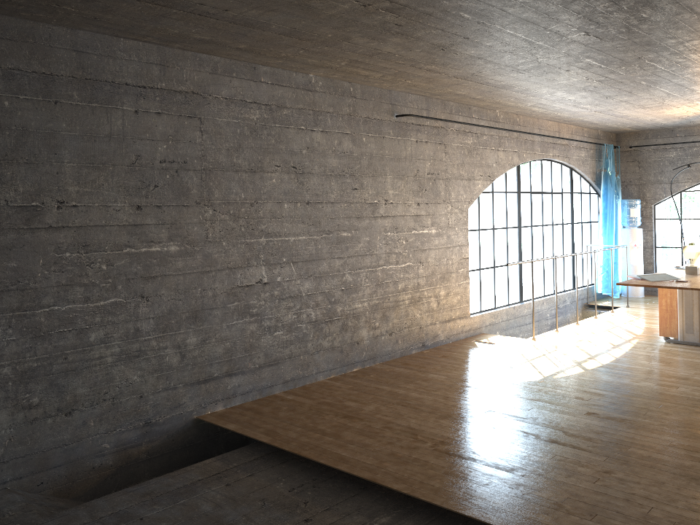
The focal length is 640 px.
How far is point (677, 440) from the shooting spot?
395 centimetres

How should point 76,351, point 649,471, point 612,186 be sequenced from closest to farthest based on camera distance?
point 649,471, point 76,351, point 612,186

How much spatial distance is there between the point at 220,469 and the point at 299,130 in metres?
2.61

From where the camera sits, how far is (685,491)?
3275mm

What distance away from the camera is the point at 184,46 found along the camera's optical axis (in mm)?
4174

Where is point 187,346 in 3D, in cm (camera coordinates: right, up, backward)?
(-110, -57, -444)

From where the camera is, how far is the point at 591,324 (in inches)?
301

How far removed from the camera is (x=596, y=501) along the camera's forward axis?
3.18 m

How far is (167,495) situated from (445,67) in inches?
141

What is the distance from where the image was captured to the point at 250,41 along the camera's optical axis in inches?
161

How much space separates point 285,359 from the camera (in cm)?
510

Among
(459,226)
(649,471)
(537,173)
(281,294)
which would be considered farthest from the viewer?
(537,173)

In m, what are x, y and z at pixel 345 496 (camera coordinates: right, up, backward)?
(-0.02, -1.20, -3.46)

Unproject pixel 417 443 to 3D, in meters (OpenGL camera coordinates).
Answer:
(0.40, -1.07, -3.96)

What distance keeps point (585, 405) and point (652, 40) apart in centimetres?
256

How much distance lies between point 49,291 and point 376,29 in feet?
8.16

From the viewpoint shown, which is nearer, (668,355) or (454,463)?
(454,463)

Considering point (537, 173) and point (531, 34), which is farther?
point (537, 173)

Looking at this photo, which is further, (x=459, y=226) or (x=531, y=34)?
(x=459, y=226)

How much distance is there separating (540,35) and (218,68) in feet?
7.30

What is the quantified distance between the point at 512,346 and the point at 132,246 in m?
4.00

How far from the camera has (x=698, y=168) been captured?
9.31 m

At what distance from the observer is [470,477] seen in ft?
11.4
